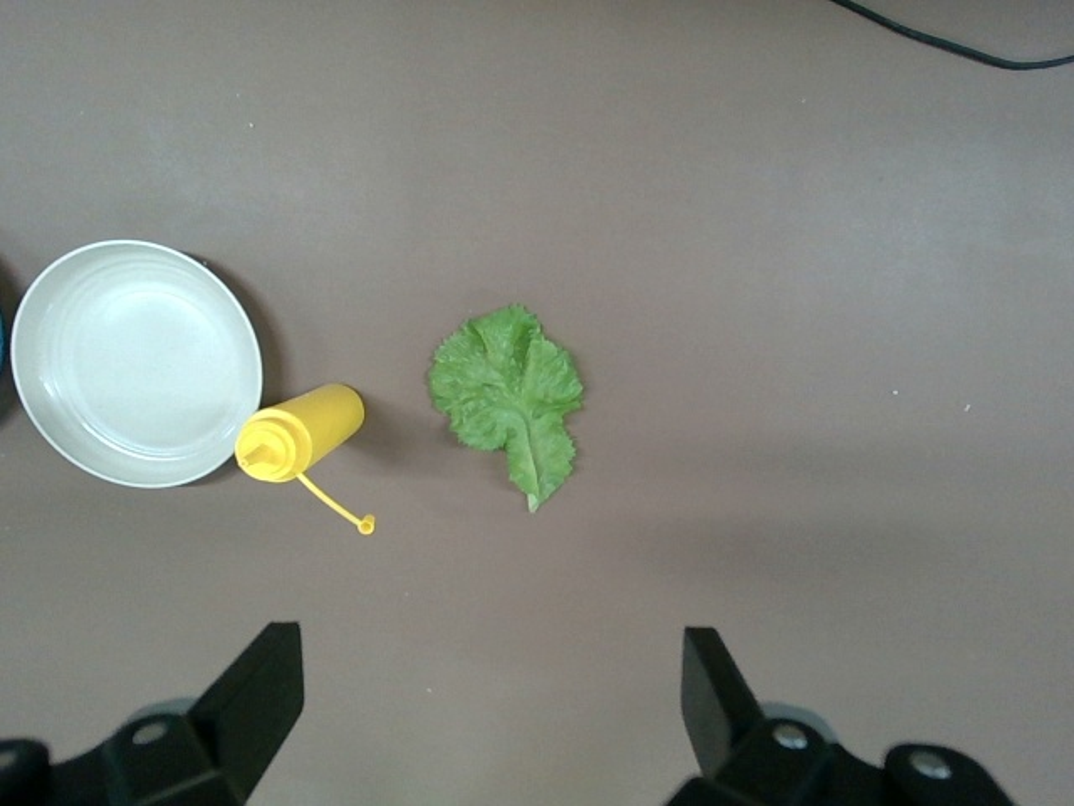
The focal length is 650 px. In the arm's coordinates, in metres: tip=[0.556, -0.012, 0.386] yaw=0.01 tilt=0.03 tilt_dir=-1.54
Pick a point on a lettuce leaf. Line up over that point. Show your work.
Lettuce leaf: at (505, 385)
Spot straight below the gripper: (523, 413)
Offset right in the image ≈ -0.014 m
Offset up in the image ≈ 0.023 m
Image right, in the arm's axes = (cos(yaw), sin(yaw)) = (cos(0.01), sin(0.01)) = (1.000, 0.010)
Image up, in the arm's axes = (-sin(yaw), cos(yaw)) = (-0.010, 1.000)
Move = offset right * image right + offset up * image up = -0.014 * (1.000, 0.010) + 0.023 * (-0.010, 1.000) = (-0.014, 0.023) m
Goal = tip + move = (0.556, -0.012) + (-0.014, 0.023) = (0.542, 0.011) m
Distance to move = sqrt((-0.014)^2 + 0.023^2) = 0.027 m
Lined up to begin with (within 0.02 m)? 0.027 >= 0.02, so no
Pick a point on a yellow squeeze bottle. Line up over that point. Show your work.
Yellow squeeze bottle: at (296, 432)
Spot straight below the gripper: (523, 413)
Offset right in the image ≈ -0.140 m
Offset up in the image ≈ 0.008 m, ignoring height (the point only appears below the landing spot because of the viewpoint)
Image right, in the arm's axes = (cos(yaw), sin(yaw)) = (cos(0.01), sin(0.01)) = (1.000, 0.010)
Image up, in the arm's axes = (-sin(yaw), cos(yaw)) = (-0.010, 1.000)
Move = offset right * image right + offset up * image up = -0.140 * (1.000, 0.010) + 0.008 * (-0.010, 1.000) = (-0.140, 0.007) m
Goal = tip + move = (0.556, -0.012) + (-0.140, 0.007) = (0.416, -0.005) m
Distance to move = sqrt((-0.140)^2 + 0.007^2) = 0.140 m
Lined up to begin with (within 0.02 m)? 0.140 >= 0.02, so no
